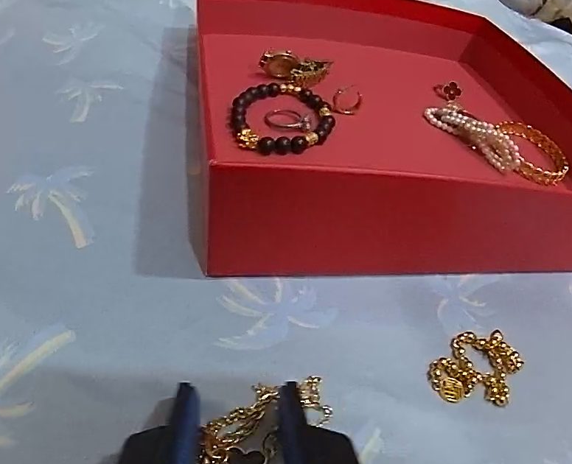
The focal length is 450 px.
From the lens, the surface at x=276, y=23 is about thirty-two centimetres away.
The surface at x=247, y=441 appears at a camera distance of twelve centimetres.
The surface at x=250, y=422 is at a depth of twelve centimetres.
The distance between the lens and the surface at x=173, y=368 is thirteen centimetres.
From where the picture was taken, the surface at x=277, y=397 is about thirteen centimetres away.
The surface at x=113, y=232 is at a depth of seventeen centimetres.
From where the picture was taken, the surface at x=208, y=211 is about fourteen centimetres away.
